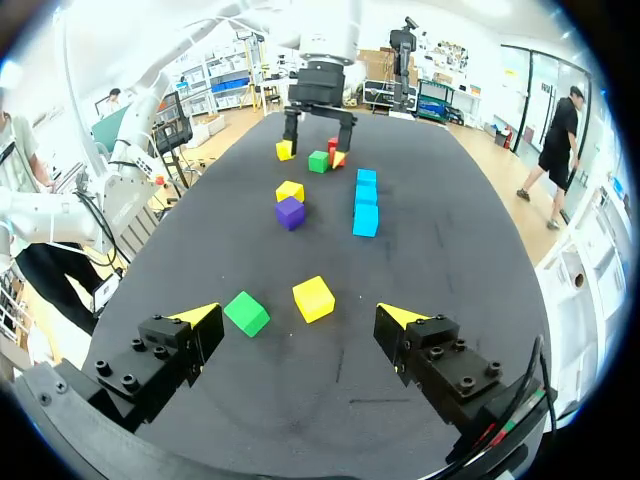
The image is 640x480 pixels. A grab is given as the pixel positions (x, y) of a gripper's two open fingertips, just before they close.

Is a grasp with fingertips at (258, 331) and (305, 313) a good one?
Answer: No

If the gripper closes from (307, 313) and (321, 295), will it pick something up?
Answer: No

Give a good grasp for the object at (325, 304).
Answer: [[291, 314], [335, 293]]

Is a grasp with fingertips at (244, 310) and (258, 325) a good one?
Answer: No

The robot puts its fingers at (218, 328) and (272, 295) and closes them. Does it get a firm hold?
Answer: Yes

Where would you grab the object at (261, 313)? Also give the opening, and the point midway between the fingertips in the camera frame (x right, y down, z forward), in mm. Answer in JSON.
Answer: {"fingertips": [[228, 335], [271, 299]], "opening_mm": 61, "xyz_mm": [-58, 87, 199]}

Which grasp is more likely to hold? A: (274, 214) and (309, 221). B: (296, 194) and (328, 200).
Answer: A

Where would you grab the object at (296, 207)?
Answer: [[265, 215], [318, 215]]

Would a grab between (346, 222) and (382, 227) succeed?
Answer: Yes

